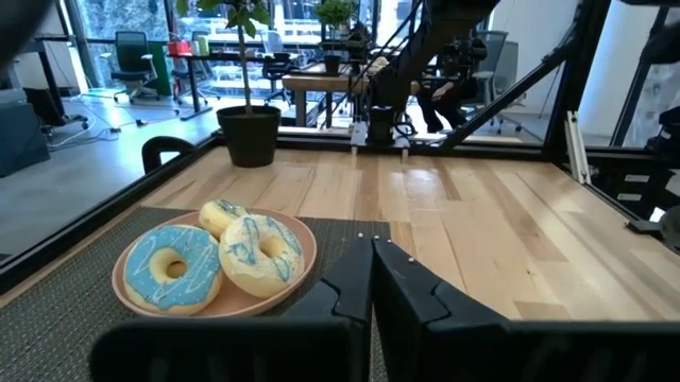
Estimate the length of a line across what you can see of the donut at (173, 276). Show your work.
Actual span: about 7.7 cm
Edges: (124, 270), (219, 270)
Span in the image = 219 - 124 = 95 px
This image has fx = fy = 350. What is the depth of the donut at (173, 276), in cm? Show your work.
Depth = focal length * actual span / span in the image = 350 * 7.7 / 95 = 28.4 cm
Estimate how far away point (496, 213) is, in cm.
49.8
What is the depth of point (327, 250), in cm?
40.1
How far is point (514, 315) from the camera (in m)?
0.314
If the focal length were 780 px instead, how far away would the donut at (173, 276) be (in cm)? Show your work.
Depth = focal length * actual span / span in the image = 780 * 7.7 / 95 = 63.2 cm
